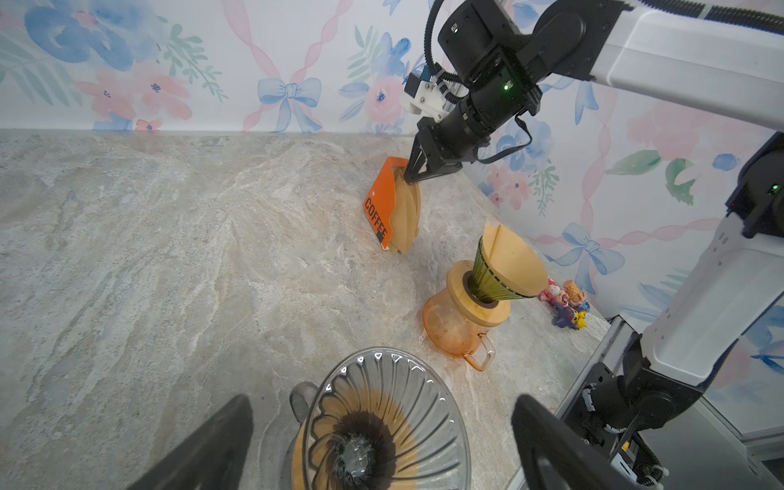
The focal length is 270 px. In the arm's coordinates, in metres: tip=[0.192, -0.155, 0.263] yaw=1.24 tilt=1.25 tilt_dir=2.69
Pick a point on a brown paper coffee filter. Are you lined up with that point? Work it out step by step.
Brown paper coffee filter: at (513, 261)
Spot straight below the gripper: (325, 460)
Gap right in the image ≈ 0.237 m
Gap up in the image ≈ 0.227 m
Image right, in the arm's axes = (cos(yaw), sin(yaw)) = (cos(1.24), sin(1.24)) = (0.325, 0.946)
Image up, in the arm's axes = (-sin(yaw), cos(yaw)) = (-0.946, 0.325)
Move = gap right · image right + gap up · image up = 0.237 · (0.325, 0.946) + 0.227 · (-0.946, 0.325) = (-0.138, 0.298) m
Target = tip + move = (0.192, -0.155) + (-0.138, 0.298) = (0.054, 0.143) m
Length of the move = √((-0.138)² + 0.298²) = 0.328 m
Lined up (within 0.02 m)? 0.328 ≥ 0.02, so no
